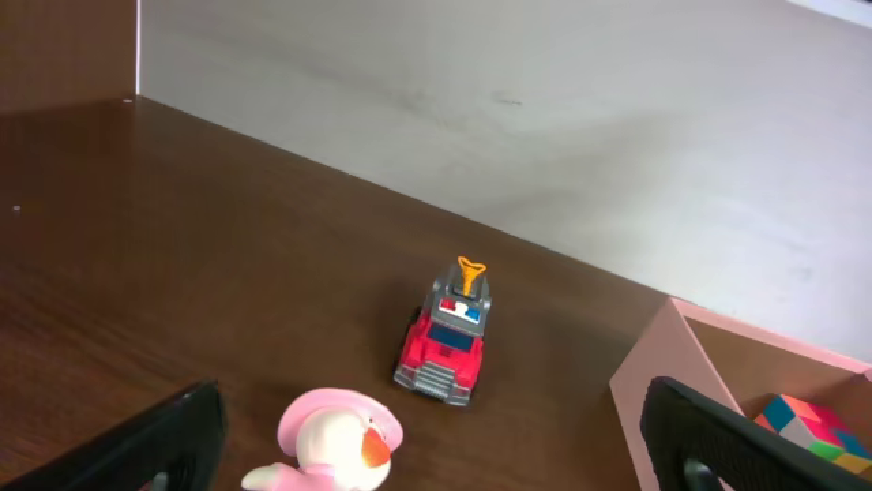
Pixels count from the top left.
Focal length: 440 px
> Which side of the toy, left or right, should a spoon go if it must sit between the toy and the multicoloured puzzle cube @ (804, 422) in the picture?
right
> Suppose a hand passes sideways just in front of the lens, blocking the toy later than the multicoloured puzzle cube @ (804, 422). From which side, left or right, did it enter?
right
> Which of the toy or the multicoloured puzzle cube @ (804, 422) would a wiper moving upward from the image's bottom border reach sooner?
the multicoloured puzzle cube
